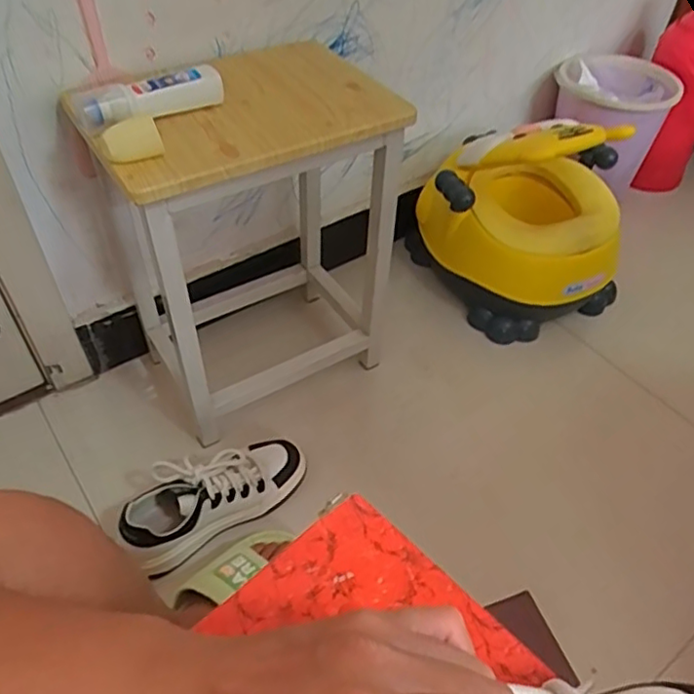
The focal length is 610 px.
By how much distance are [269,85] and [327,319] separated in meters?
0.456

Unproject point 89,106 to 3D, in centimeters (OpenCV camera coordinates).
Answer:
(-25.4, -23.6, 60.4)

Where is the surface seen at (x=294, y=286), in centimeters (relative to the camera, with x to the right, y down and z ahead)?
(-9.0, -10.5, 105.6)

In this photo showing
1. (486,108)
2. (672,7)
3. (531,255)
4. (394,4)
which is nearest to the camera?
(394,4)

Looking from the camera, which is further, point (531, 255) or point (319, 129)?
point (531, 255)

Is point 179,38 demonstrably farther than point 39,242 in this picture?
No

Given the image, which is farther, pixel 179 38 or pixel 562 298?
pixel 562 298

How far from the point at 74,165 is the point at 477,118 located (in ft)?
2.432

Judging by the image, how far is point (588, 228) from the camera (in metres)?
0.959

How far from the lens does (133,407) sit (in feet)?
3.304

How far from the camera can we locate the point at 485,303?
1059mm

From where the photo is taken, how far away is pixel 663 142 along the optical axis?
1322mm

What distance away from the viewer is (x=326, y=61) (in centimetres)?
72.9

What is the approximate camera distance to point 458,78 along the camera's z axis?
41.67 inches

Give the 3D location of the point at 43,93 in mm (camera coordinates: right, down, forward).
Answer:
(-360, -301, 728)

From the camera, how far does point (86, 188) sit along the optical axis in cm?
76.2

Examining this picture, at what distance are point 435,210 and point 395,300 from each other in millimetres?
186

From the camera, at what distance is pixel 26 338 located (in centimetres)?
88.8

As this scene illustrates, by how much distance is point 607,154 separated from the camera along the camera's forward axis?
41.18 inches

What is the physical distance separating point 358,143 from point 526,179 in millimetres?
505

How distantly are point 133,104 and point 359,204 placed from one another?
0.507 metres

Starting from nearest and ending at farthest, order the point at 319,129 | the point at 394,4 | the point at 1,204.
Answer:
1. the point at 319,129
2. the point at 1,204
3. the point at 394,4

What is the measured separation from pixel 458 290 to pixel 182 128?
60.8 cm
